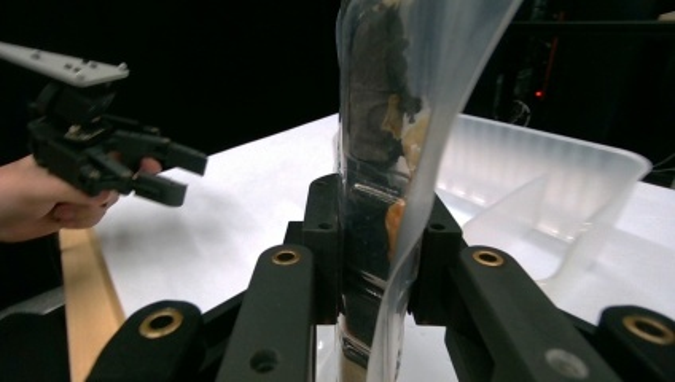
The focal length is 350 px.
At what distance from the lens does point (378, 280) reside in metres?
0.082

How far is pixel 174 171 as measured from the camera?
537mm

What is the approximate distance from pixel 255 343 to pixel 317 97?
138.4 centimetres

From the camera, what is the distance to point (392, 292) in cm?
8.0

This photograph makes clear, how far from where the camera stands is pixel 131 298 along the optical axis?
0.305m

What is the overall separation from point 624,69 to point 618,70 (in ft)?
0.105

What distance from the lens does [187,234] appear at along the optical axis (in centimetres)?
38.3

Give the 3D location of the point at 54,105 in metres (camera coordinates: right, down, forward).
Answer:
(-0.232, -0.070, 0.283)

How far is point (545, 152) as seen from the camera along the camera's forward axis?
1.023 ft

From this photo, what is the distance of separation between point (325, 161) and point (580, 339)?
47.0 cm

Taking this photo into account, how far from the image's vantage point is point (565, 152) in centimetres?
29.8

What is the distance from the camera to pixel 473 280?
6.6cm

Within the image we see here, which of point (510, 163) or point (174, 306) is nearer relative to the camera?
point (174, 306)

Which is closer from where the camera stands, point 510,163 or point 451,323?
point 451,323

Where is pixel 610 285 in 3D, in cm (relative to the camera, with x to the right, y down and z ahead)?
(21.3, 7.4, 26.7)

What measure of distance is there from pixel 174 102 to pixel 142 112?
94 millimetres

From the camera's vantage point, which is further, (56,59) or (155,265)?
(155,265)

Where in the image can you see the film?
(398,120)
